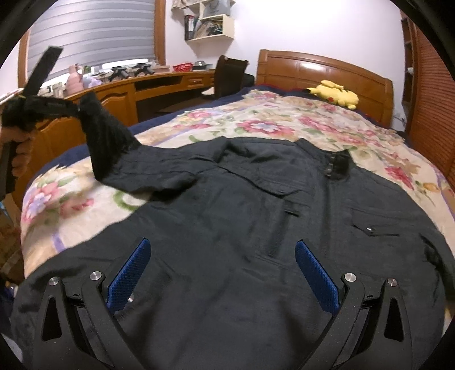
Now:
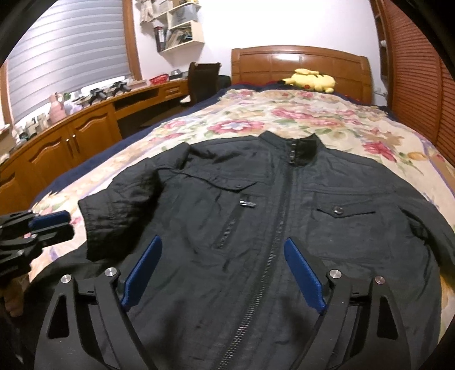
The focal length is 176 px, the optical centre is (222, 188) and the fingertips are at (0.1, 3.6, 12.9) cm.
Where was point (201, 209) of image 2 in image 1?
[246, 211]
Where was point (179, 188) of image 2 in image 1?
[220, 183]
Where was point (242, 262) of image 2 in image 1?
[295, 273]
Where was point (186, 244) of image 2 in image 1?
[234, 247]
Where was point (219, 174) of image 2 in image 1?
[259, 175]
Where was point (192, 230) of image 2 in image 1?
[239, 232]
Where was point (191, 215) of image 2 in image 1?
[236, 216]
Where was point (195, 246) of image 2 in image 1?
[245, 251]
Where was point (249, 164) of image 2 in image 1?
[290, 170]
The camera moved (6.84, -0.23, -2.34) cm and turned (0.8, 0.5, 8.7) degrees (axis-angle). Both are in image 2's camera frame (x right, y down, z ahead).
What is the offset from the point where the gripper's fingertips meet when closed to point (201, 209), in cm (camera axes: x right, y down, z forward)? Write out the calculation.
In image 1: (246, 211)
Lens distortion: small
Without the rotation = (246, 211) rotated by (-0.8, -0.5, -8.7) degrees = (248, 210)
Shift in x = 248 - 201 = 47 px
Pixels from centre = 248 - 222 = 26 px
Depth = (focal length · move right - pixels from centre · move ahead) / shift = (176 · 6.84 - 26 · (-2.34)) / 47 = (1203.84 - (-60.84)) / 47 = 1264.68 / 47 = 26.9 cm
Right of the camera = (x - centre x) · depth / focal length = (201 - 222) · 26.9 / 176 = -3.2 cm
Down from the camera = (y - centre y) · depth / focal length = (209 - 188) · 26.9 / 176 = 3.2 cm
From the fingertips = (right, down, depth) - fingertips = (-3.2, 3.2, 26.9) - (0.1, 3.6, 12.9) = (-3.3, -0.4, 14.0) cm
Between the fingers? no
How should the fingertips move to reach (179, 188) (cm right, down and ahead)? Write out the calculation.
In image 1: (220, 183)
Lens distortion: small
Without the rotation = (220, 183) rotated by (-0.8, -0.5, -8.7) degrees = (218, 186)
Shift in x = 218 - 179 = 39 px
Pixels from centre = 218 - 222 = -4 px
Depth = (focal length · move right - pixels from centre · move ahead) / shift = (176 · 6.84 - (-4) · (-2.34)) / 39 = (1203.84 - 9.36) / 39 = 1194.48 / 39 = 30.6 cm
Right of the camera = (x - centre x) · depth / focal length = (179 - 222) · 30.6 / 176 = -7.5 cm
Down from the camera = (y - centre y) · depth / focal length = (188 - 188) · 30.6 / 176 = 0.0 cm
From the fingertips = (right, down, depth) - fingertips = (-7.5, 0.0, 30.6) - (0.1, 3.6, 12.9) = (-7.6, -3.6, 17.7) cm
Between the fingers? no
